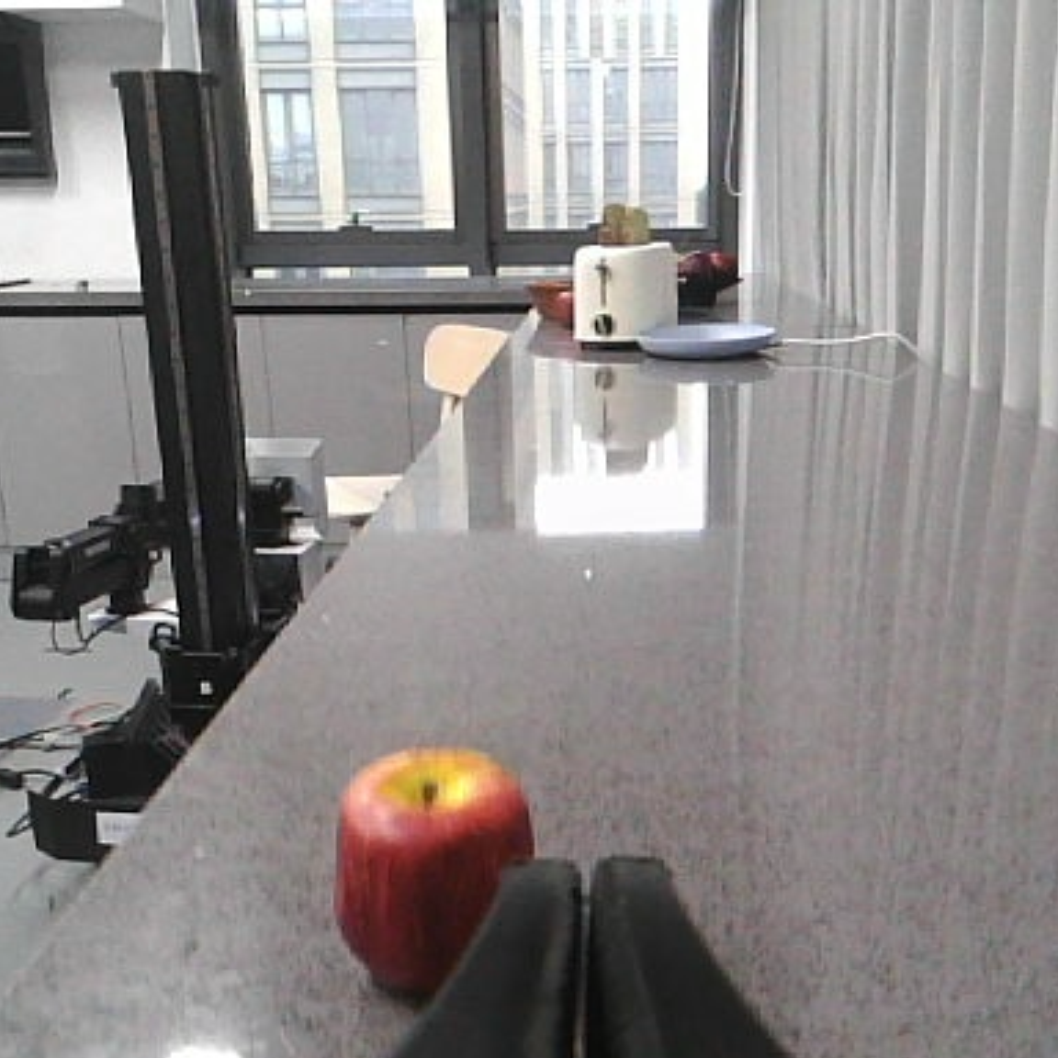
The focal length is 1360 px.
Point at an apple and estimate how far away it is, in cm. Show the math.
Pixel: (433, 819)
Edges: (350, 948), (484, 756)
Size in the image = √((484 - 350)² + (948 - 756)²) = 234 px
Physical size ≈ 7.5 cm
Depth = focal length × physical size / size in the image = 1360 × 7.5 / 234 = 43.6 cm
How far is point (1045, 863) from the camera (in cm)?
52.7
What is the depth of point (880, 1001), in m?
0.435
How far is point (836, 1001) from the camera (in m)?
0.436
